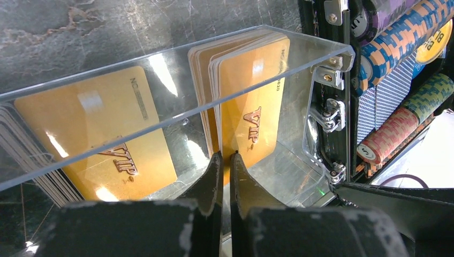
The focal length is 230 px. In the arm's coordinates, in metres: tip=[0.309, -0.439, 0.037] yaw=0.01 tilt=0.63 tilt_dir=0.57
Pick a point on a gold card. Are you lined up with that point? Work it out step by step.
Gold card: at (79, 114)
Where the gripper would land, going straight down: (209, 138)
Error right in the picture ≈ -0.070 m
Error up in the picture ≈ 0.043 m
Picture right, in the arm's axes = (cos(yaw), sin(yaw)) = (cos(0.01), sin(0.01)) = (1.000, 0.010)
Picture up, in the arm's axes = (-sin(yaw), cos(yaw)) = (-0.010, 1.000)
Move = error right × picture right + error up × picture up = -0.070 × (1.000, 0.010) + 0.043 × (-0.010, 1.000) = (-0.070, 0.042) m
Goal = tip + move = (0.309, -0.439) + (-0.070, 0.042) = (0.239, -0.397) m
Distance to move = √((-0.070)² + 0.042²) = 0.082 m
Lined up (within 0.02 m)? 0.082 ≥ 0.02, so no
